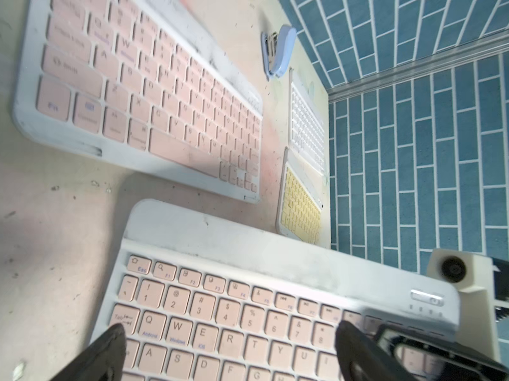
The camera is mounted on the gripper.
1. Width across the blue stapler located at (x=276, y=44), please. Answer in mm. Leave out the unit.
42
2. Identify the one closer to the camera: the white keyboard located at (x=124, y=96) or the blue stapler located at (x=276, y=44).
white keyboard
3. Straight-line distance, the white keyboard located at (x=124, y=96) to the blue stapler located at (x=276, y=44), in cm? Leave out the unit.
26.0
